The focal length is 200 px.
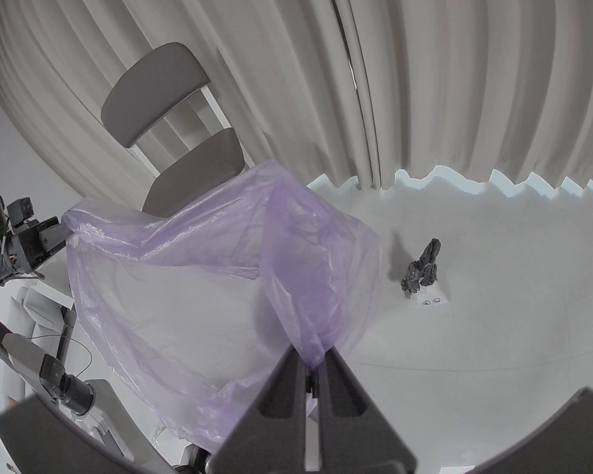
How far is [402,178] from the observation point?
0.789 meters

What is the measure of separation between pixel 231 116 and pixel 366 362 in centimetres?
100.5

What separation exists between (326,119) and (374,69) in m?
0.245

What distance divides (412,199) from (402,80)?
43.8 centimetres

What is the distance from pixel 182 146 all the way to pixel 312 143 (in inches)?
27.55

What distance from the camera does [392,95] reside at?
0.494m

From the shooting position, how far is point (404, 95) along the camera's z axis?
1.665 ft

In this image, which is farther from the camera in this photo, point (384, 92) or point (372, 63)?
point (384, 92)

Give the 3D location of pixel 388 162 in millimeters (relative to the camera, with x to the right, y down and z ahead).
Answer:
(332, -274, 659)

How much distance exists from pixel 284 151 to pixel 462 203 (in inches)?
29.26

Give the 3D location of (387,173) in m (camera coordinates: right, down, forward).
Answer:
(0.345, -0.245, 0.697)

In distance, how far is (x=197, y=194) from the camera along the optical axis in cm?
44.3

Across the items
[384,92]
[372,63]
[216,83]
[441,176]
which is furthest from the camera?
[441,176]

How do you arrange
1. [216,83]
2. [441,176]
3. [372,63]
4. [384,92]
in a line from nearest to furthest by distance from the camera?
[372,63], [384,92], [216,83], [441,176]

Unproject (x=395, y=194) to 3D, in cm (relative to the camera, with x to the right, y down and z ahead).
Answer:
(40.8, -17.5, 75.9)

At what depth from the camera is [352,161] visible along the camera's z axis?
794mm

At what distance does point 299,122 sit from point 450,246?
28.32 inches

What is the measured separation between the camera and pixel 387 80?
0.441 m

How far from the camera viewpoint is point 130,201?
1520mm

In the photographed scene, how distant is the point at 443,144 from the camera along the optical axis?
1.966ft

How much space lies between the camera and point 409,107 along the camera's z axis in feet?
1.695

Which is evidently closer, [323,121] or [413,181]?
[323,121]
